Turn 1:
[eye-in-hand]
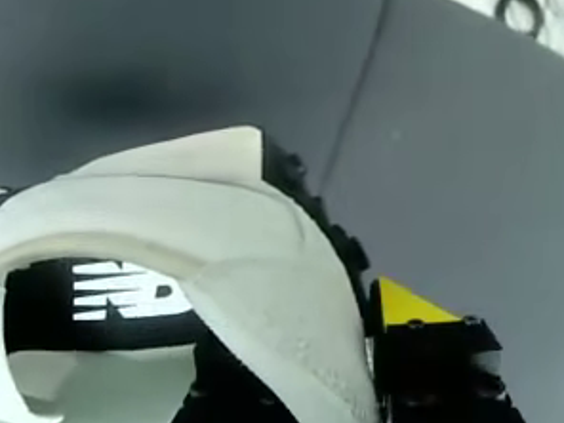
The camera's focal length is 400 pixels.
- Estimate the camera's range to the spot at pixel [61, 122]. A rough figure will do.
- 35 cm
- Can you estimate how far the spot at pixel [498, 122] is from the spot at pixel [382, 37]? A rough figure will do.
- 15 cm
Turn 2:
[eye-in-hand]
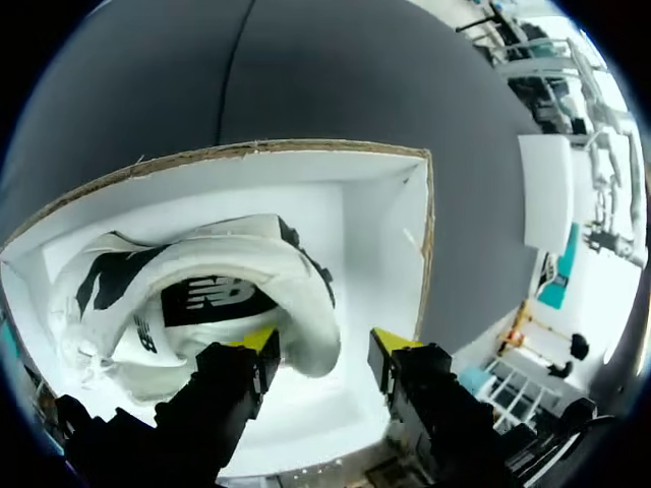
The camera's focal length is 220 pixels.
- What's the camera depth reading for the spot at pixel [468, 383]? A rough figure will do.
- 195 cm
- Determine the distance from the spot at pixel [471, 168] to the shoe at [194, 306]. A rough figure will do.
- 37 cm
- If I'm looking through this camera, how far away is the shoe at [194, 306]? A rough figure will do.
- 12 cm
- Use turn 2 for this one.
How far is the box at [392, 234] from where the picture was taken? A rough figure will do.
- 13 cm
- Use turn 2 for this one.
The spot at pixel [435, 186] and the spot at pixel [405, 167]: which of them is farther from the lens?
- The spot at pixel [435, 186]
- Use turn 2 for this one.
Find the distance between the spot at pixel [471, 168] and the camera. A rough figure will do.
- 25 cm
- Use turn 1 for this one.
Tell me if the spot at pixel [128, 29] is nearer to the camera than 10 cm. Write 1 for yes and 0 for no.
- 0
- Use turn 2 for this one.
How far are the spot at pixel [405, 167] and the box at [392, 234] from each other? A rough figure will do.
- 4 cm
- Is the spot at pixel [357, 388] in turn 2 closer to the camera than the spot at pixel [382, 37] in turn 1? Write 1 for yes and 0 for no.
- 1
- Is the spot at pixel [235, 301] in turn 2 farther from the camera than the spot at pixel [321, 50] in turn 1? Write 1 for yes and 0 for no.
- 0
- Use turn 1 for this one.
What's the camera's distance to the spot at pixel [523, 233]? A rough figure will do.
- 41 cm
